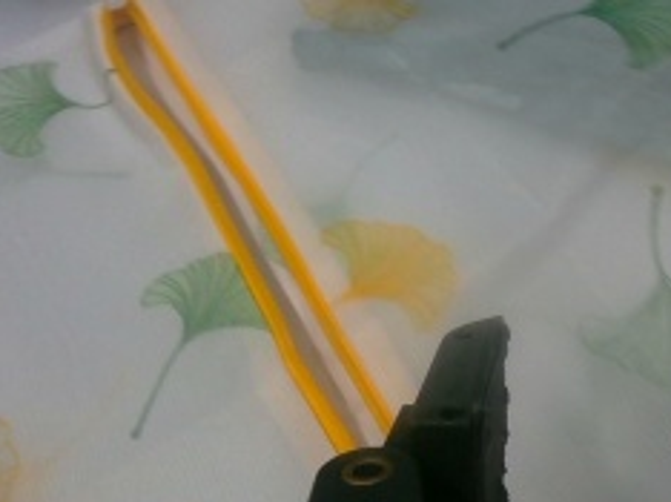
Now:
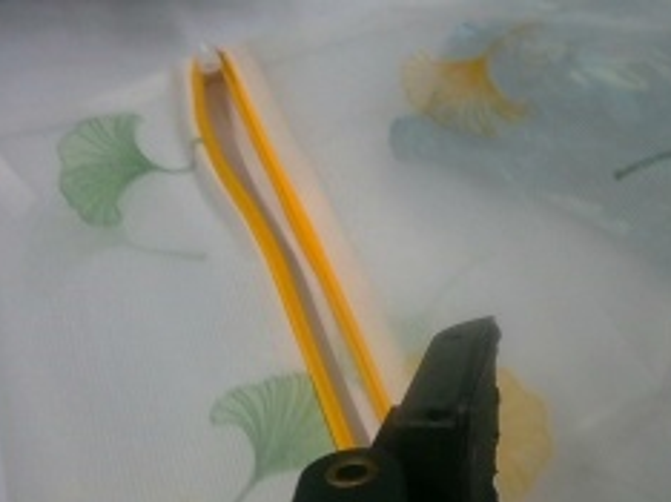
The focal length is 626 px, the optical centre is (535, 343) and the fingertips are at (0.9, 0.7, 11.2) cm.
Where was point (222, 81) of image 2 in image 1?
[132, 23]
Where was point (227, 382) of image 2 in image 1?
[155, 272]
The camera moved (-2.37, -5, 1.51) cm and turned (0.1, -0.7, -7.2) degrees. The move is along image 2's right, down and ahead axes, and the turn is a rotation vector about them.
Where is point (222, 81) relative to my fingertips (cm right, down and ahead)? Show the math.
Same point in image 1: (132, 23)
Lens distortion: small
With the camera's turn undone = (132, 23) rotated by (-0.1, 0.7, 7.2) degrees = (186, -20)
Parallax in y = -20 - 81 = -101 px
Pixels from centre = -20 - 343 = -363 px
Depth = (focal length · move down - pixels from centre · move ahead) / parallax = (626 · (-5) - (-363) · 1.51) / (-101) = (-3130 - (-548.13)) / (-101) = -2581.87 / (-101) = 25.6 cm
Right of the camera ≈ -13.0 cm
Down from the camera ≈ -10.8 cm
Offset = (right, down, depth) - fingertips = (-13.0, -10.8, 25.6) - (0.9, 0.7, 11.2) = (-13.9, -11.5, 14.4) cm
If I closed now, would that point be between the fingertips? no
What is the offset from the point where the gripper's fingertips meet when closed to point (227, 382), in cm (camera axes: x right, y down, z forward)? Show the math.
Same point in image 1: (155, 272)
Lens distortion: small
With the camera's turn undone = (155, 272) rotated by (-0.1, 0.7, 7.2) degrees = (177, 227)
Parallax in y = 227 - 382 = -155 px
Pixels from centre = 227 - 343 = -116 px
Depth = (focal length · move down - pixels from centre · move ahead) / parallax = (626 · (-5) - (-116) · 1.51) / (-155) = (-3130 - (-175.16)) / (-155) = -2954.84 / (-155) = 19.1 cm
Right of the camera = (x - centre x) · depth / focal length = (227 - 535) · 19.1 / 626 = -9.4 cm
Down from the camera = (y - centre y) · depth / focal length = (382 - 343) · 19.1 / 626 = 1.2 cm
Offset = (right, down, depth) - fingertips = (-9.4, 1.2, 19.1) - (0.9, 0.7, 11.2) = (-10.3, 0.5, 7.9) cm
If I closed now, would that point be between the fingertips? no
